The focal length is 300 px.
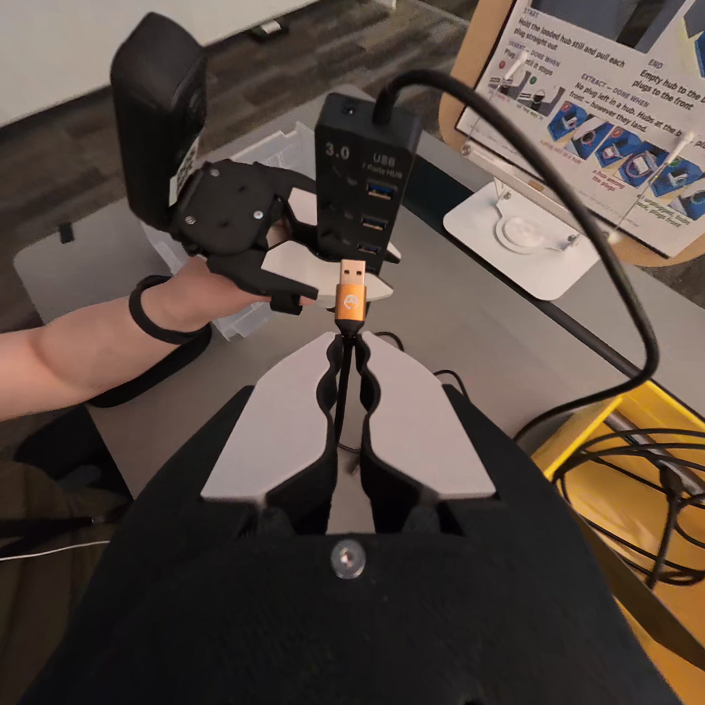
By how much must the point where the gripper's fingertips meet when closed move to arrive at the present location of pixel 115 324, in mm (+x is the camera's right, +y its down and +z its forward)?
(-239, -22, 155)

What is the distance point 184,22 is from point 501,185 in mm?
2781

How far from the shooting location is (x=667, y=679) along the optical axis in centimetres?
26.3

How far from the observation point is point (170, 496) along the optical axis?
0.064m

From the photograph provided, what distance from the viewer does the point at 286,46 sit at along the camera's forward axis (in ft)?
7.161

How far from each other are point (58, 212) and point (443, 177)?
2.009 meters

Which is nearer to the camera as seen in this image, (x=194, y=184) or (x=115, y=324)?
(x=194, y=184)

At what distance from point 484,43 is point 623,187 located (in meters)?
0.222

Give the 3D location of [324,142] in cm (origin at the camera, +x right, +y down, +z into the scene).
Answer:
(-1.3, -9.4, 13.3)

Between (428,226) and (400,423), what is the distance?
1.651ft

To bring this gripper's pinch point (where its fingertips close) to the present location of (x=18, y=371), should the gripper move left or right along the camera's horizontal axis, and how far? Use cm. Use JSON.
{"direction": "left", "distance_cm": 34.9}

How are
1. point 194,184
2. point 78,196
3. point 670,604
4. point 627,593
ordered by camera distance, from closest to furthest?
point 194,184 < point 627,593 < point 670,604 < point 78,196

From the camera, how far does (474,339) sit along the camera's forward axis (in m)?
0.427

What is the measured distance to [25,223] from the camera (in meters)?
1.516

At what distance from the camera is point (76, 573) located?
31.9 centimetres

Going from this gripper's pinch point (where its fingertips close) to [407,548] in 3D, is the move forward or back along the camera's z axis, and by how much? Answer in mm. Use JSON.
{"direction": "back", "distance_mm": 94}

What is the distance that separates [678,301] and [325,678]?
648 millimetres

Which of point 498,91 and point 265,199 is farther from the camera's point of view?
point 498,91

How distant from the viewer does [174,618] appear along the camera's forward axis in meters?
0.043

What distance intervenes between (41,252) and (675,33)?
84.2cm

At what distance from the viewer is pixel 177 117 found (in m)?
0.128

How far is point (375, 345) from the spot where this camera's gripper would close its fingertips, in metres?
0.031

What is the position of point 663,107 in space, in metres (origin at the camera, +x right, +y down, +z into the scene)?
(0.278, -0.219, 0.264)

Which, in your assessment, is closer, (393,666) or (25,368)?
(393,666)

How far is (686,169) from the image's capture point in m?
0.269

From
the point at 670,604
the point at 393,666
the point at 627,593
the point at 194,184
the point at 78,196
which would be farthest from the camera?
the point at 78,196

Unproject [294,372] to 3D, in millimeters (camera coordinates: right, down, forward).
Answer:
(-20, 7, 102)
